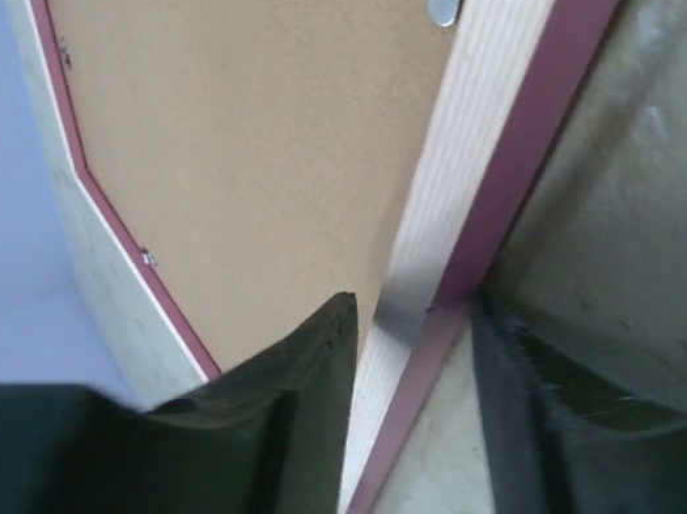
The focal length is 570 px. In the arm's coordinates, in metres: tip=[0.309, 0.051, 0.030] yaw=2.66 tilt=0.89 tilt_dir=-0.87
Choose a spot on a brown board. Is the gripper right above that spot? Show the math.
Brown board: pixel (257, 43)
Spot straight below the gripper: (412, 308)
Error right in the picture ≈ -0.081 m
Error up in the picture ≈ 0.053 m
Picture right, in the arm's axes = (cos(yaw), sin(yaw)) = (cos(2.66), sin(2.66)) = (-0.886, 0.463)
Picture up, in the arm's axes = (-sin(yaw), cos(yaw)) = (-0.463, -0.886)
Move = error right · picture right + error up · picture up = -0.081 · (-0.886, 0.463) + 0.053 · (-0.463, -0.886) = (0.047, -0.084) m
Goal = tip + move = (0.309, 0.051) + (0.047, -0.084) = (0.356, -0.033) m
Length of the move = √(0.047² + (-0.084)²) = 0.096 m
Lined up (within 0.02 m)? 0.096 ≥ 0.02, so no
